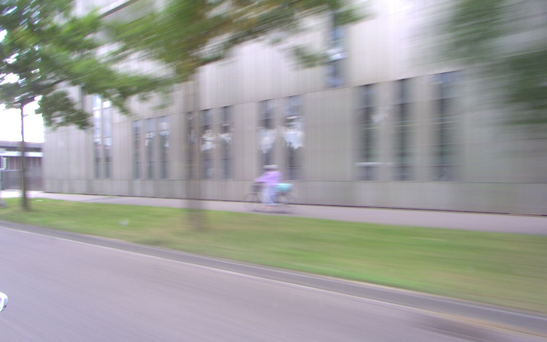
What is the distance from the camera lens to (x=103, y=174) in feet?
72.3

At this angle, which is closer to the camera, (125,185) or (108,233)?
(108,233)

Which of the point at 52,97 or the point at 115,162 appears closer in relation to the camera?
the point at 52,97

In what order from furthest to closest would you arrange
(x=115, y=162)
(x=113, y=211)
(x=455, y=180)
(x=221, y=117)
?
1. (x=115, y=162)
2. (x=221, y=117)
3. (x=113, y=211)
4. (x=455, y=180)

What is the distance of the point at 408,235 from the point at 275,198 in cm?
511

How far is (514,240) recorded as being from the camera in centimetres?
649

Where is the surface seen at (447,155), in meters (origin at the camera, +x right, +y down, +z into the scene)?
(6.16, -0.53, 10.72)

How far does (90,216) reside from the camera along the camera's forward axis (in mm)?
10939

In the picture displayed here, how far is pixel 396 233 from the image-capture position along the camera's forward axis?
7.48m

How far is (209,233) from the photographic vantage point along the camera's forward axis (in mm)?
7309

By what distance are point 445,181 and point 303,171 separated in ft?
18.1

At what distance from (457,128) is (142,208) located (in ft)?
41.4

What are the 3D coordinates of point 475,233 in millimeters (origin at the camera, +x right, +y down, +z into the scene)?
(4744, 1413, 7097)

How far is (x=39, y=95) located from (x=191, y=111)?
971 cm

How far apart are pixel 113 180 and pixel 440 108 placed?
795 inches

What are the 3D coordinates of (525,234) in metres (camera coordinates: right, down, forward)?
(5.71, 1.38, 6.81)

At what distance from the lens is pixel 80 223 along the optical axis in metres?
9.29

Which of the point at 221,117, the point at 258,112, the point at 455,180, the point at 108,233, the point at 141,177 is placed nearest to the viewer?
the point at 108,233

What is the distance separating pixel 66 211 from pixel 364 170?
39.7ft

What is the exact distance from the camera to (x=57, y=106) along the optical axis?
15973 mm

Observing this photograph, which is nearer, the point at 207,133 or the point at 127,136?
the point at 207,133

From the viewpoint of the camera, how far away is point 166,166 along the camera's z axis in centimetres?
1848

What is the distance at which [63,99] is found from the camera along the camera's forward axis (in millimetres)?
15719
